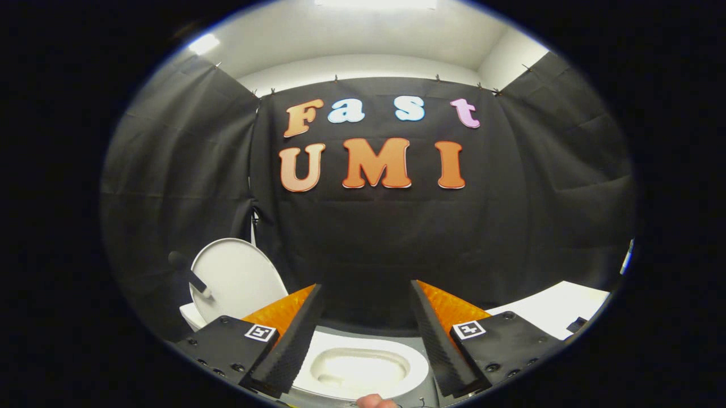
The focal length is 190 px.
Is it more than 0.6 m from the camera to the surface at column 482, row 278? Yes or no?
Yes.
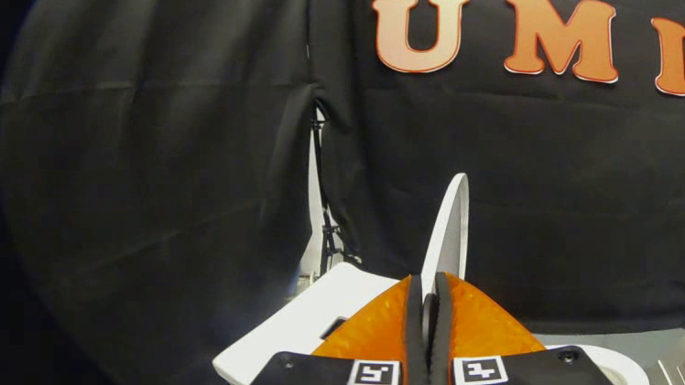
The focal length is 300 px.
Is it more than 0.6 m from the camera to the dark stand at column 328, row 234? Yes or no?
Yes.
